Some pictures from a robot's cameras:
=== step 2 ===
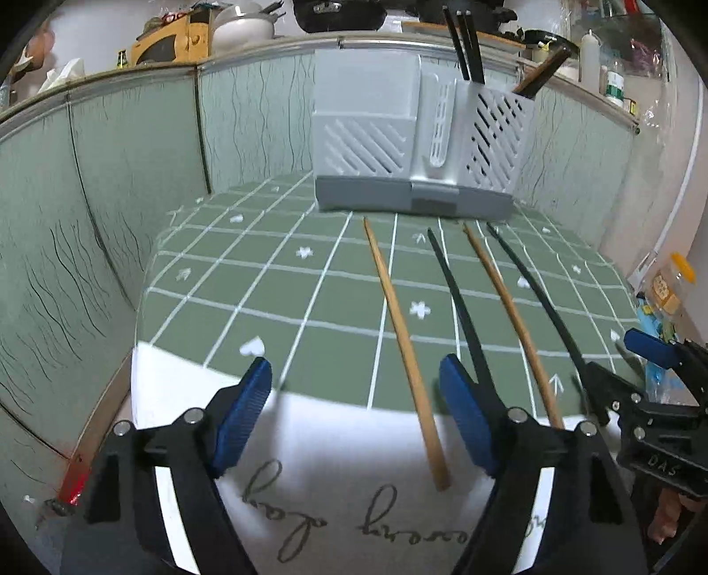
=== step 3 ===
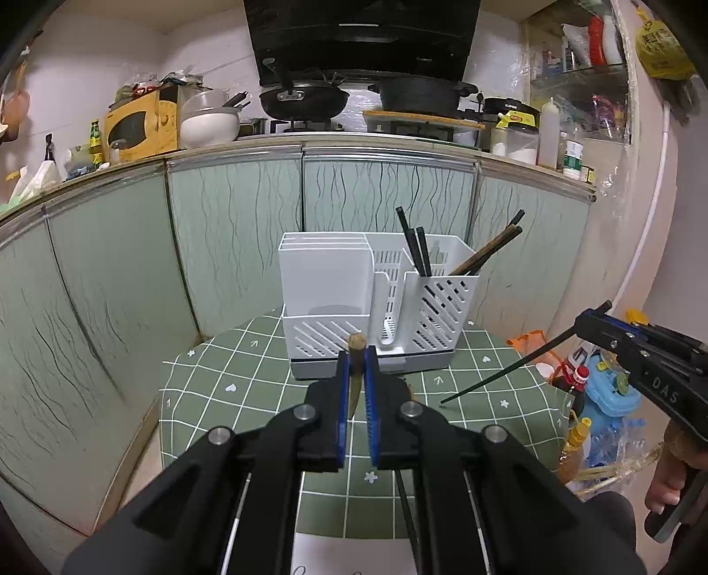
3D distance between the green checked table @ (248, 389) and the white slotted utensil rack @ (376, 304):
8.3 inches
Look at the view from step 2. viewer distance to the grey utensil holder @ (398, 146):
9.7 inches
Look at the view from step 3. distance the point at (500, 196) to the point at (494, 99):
20.9 inches
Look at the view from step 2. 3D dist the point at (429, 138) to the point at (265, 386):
10.5 inches
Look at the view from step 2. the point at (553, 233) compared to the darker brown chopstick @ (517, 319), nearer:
the darker brown chopstick @ (517, 319)
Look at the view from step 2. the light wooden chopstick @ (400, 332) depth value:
6.4 inches
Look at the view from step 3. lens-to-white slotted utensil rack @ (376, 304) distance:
12.7 inches
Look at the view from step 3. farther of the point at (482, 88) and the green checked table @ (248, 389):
the point at (482, 88)
